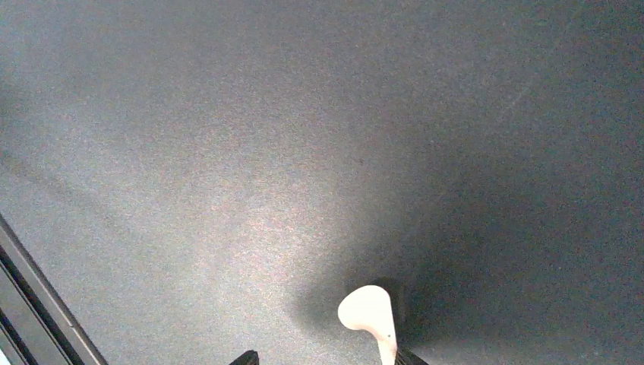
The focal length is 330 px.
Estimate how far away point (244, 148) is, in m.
0.130
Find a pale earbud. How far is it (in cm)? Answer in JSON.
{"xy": [365, 313], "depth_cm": 11.6}
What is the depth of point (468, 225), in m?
0.107
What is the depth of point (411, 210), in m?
0.112
